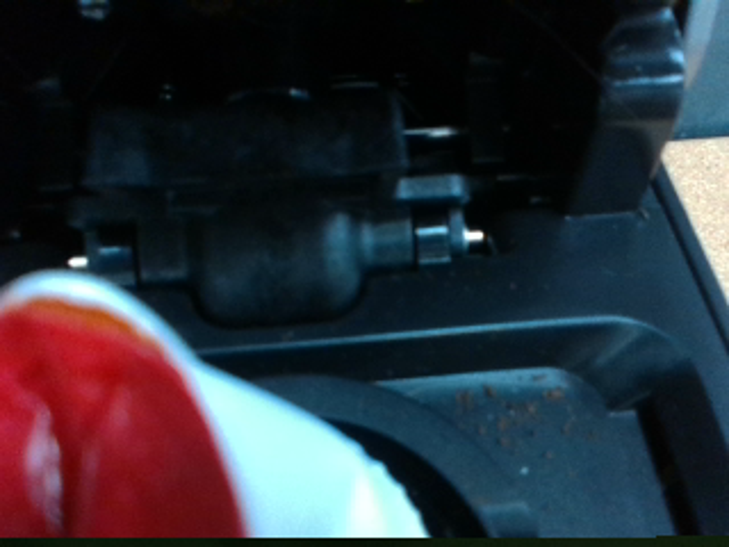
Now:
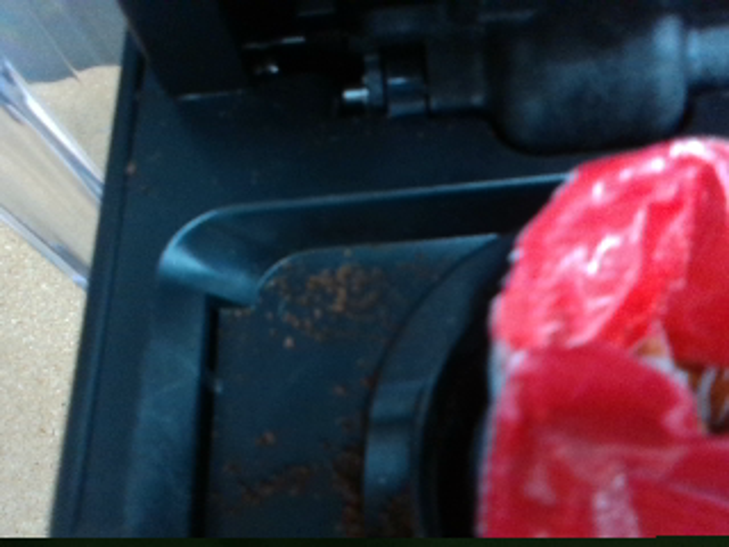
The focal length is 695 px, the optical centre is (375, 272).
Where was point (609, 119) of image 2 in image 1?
[286, 299]
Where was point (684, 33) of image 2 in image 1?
[355, 227]
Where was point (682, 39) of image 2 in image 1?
[352, 232]
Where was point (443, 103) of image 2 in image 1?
[151, 276]
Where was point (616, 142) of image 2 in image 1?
[293, 318]
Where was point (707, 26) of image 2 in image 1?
[381, 220]
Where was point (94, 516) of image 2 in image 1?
out of view
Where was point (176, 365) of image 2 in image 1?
out of view
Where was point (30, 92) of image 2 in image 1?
out of view
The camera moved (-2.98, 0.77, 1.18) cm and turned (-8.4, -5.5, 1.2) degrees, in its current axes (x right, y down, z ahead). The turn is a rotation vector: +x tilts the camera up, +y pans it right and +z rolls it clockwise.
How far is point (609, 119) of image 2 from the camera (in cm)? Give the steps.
Match in image 1: (286, 299)
Lens distortion: small
Without the rotation = (286, 299) rotated by (8.4, 5.5, -1.2) degrees = (353, 198)
Shift in x = 353 - 609 = -256 px
Pixels from centre = 353 - 375 = -22 px
Depth = (focal length * move right - pixels from centre * move ahead) / shift = (695 * (-2.98) - (-22) * 1.18) / (-256) = (-2071.1 - (-25.96)) / (-256) = -2045.14 / (-256) = 8.0 cm
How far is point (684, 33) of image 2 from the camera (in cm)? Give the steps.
Match in image 1: (355, 227)
Lens distortion: small
Without the rotation = (355, 227) rotated by (8.4, 5.5, -1.2) degrees = (420, 122)
Shift in x = 420 - 684 = -264 px
Pixels from centre = 420 - 375 = 45 px
Depth = (focal length * move right - pixels from centre * move ahead) / shift = (695 * (-2.98) - 45 * 1.18) / (-264) = (-2071.1 - 53.1) / (-264) = -2124.2 / (-264) = 8.0 cm
